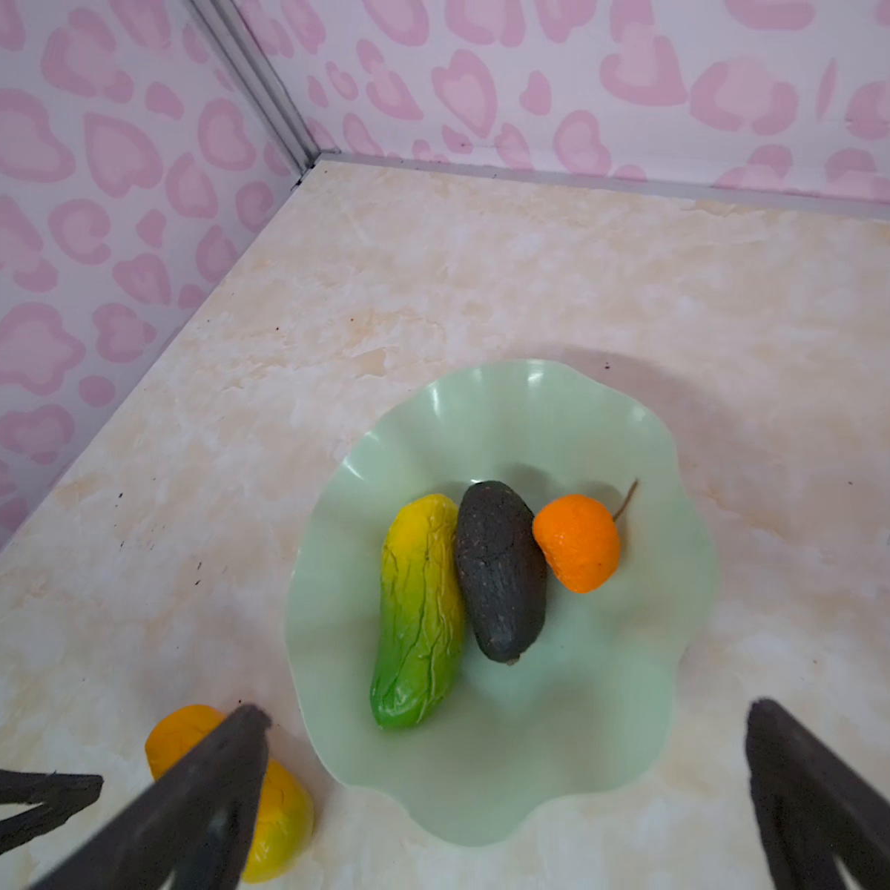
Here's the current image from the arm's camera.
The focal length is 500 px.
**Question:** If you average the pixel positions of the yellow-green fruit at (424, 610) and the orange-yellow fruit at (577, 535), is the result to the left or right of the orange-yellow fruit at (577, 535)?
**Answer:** left

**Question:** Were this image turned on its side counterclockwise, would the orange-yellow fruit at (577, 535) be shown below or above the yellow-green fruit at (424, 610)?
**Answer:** above

